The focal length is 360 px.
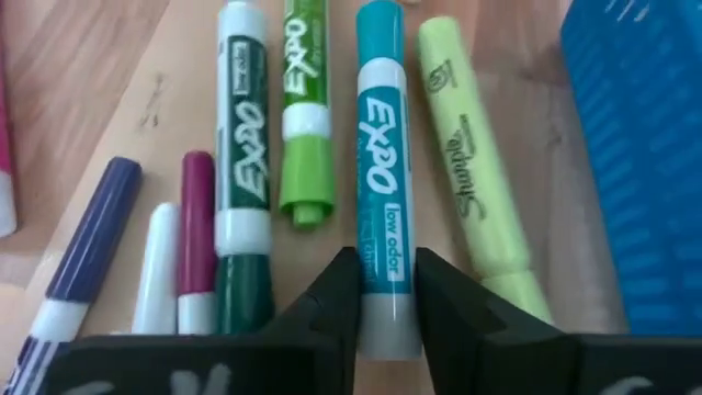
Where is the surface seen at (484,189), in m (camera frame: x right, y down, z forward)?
(0.041, -0.003, 0.110)

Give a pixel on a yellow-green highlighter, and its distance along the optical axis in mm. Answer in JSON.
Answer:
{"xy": [477, 180], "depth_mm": 112}

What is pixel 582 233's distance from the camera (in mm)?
124

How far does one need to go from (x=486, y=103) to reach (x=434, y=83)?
0.090ft

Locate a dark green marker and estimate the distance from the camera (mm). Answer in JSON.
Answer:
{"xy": [242, 165], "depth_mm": 109}

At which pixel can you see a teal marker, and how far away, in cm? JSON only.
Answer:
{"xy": [380, 165], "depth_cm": 10.6}

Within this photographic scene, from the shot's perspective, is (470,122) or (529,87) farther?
(529,87)

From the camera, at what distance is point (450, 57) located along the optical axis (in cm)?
12.6

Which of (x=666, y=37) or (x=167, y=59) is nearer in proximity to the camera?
(x=666, y=37)

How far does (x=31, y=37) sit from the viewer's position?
0.145 metres

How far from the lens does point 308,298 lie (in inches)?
2.83

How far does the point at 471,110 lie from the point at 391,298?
0.068 metres

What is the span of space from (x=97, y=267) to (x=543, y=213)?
0.148 m

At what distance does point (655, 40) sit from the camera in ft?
0.317

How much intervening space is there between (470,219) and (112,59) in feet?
0.496

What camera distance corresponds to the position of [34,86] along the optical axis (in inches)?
5.42

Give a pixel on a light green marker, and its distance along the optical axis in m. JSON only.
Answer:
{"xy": [302, 121], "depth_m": 0.114}

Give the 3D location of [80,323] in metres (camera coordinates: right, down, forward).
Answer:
(-0.080, 0.036, 0.104)

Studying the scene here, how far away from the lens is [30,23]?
14.8 centimetres

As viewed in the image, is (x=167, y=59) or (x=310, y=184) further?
(x=167, y=59)

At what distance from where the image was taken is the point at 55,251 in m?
0.117
